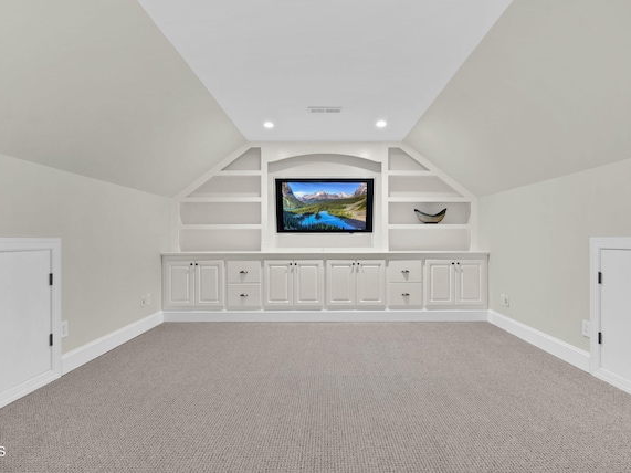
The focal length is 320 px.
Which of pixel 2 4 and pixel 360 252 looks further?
pixel 360 252

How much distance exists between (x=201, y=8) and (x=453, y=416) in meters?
2.82

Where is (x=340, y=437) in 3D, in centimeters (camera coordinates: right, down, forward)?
(14, 106, 169)

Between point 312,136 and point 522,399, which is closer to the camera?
point 522,399

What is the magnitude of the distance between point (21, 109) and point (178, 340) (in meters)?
2.35

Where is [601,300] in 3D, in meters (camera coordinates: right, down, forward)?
(2.19, 0.49, 2.39)

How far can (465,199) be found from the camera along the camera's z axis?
434cm

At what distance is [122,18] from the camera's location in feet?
6.05

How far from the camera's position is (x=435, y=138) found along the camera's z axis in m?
3.71

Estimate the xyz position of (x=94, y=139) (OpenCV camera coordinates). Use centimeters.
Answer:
(-171, -75, 252)

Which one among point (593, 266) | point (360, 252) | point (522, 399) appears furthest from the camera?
point (360, 252)

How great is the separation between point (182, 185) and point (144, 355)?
223 cm

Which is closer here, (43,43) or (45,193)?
(43,43)

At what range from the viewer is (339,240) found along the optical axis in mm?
4630

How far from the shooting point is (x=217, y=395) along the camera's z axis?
2.17 m

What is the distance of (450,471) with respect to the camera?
143 centimetres

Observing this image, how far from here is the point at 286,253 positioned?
406cm

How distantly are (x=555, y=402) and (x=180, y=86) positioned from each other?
3.54 metres

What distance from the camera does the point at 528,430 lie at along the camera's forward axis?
1.73 meters

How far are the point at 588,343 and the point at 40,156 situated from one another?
437 centimetres

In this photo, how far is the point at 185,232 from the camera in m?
4.60

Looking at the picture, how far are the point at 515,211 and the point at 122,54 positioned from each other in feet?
12.4

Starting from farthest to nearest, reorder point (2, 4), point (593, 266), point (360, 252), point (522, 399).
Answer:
1. point (360, 252)
2. point (593, 266)
3. point (522, 399)
4. point (2, 4)
